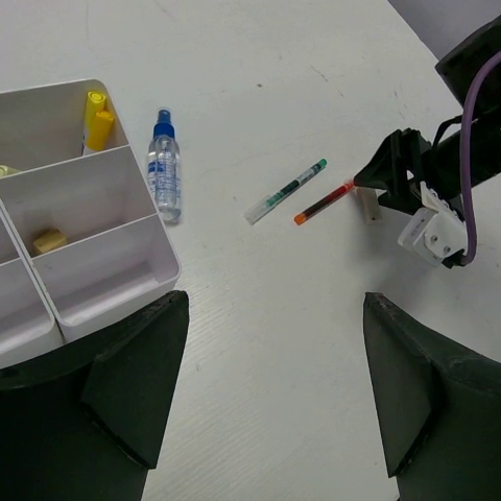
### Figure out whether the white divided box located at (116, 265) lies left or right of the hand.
left

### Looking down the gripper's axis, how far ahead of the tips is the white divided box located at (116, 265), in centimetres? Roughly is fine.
13

